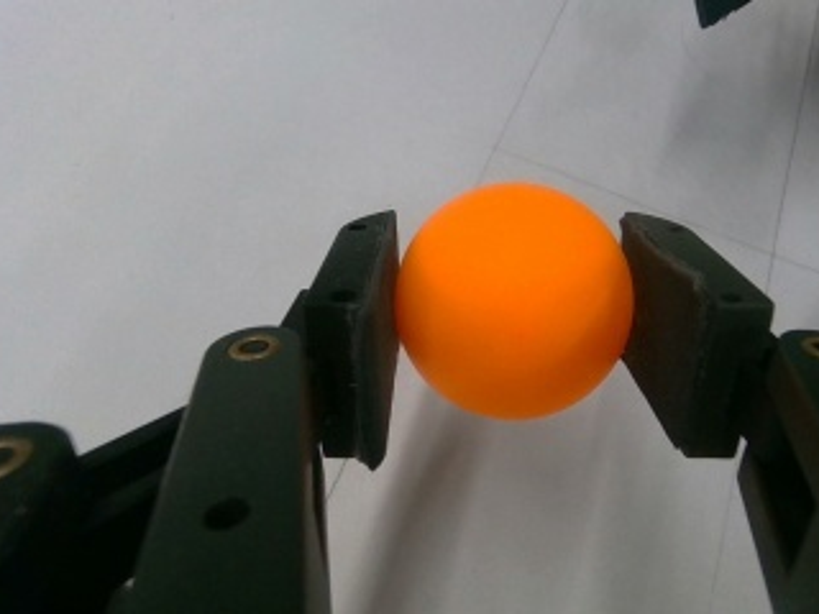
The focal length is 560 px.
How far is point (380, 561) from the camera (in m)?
0.12
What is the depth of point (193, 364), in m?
0.14
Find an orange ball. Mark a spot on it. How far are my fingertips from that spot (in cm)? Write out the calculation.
Where the fingertips would meet: at (497, 283), depth ≈ 10.8 cm
Orange ball: at (513, 295), depth ≈ 7.8 cm
Forward = object depth − fingertip depth = 7.8 − 10.8 = -3.0 cm
Right of the fingertips ≈ 0.1 cm
Down from the fingertips ≈ 0.3 cm
Distance = √(forward² + right² + down²) = √((-3.0)² + 0.1² + 0.3²) = 3.0 cm
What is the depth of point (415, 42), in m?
0.19
